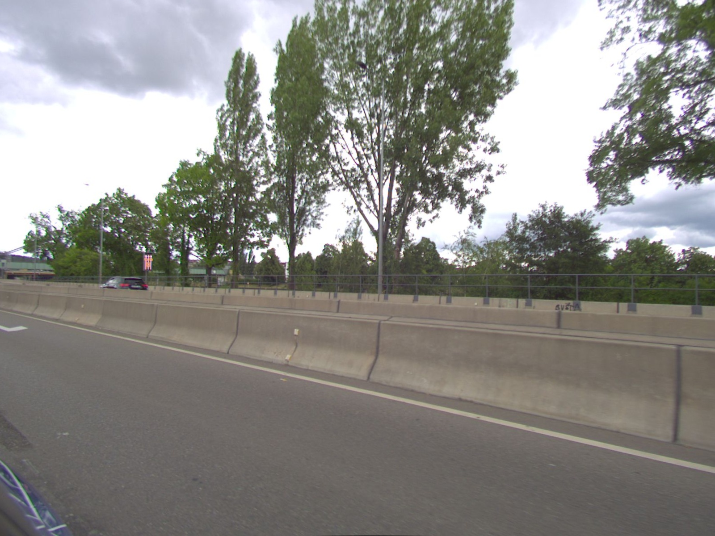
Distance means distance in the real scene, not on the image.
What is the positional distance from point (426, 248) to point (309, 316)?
26.8 metres

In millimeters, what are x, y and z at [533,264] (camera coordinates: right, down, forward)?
(9831, -190, 24508)

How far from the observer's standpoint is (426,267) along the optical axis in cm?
3365

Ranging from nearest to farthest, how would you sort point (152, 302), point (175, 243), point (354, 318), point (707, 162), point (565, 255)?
point (354, 318)
point (152, 302)
point (707, 162)
point (565, 255)
point (175, 243)

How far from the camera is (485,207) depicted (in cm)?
2505

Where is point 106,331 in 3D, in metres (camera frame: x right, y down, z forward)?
(-6.62, 1.62, 12.03)

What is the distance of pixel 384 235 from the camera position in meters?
27.6

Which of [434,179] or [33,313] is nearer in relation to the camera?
[33,313]

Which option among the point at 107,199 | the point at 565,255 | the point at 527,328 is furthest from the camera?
the point at 107,199

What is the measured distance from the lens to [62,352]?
8847 millimetres

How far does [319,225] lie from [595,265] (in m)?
18.5

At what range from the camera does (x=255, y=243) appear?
1627 inches

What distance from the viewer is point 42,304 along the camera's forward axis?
1749 centimetres

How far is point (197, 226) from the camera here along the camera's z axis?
41.5 meters

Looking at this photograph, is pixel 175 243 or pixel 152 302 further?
pixel 175 243

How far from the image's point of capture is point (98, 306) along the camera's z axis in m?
13.5

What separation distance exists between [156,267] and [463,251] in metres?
34.2

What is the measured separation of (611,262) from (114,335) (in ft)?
73.3

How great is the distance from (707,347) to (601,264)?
70.4ft

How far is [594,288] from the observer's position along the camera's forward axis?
23.0 m

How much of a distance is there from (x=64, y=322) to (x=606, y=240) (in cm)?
2462

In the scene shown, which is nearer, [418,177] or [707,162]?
[707,162]

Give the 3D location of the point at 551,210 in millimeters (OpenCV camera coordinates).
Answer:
(11626, -3371, 26229)
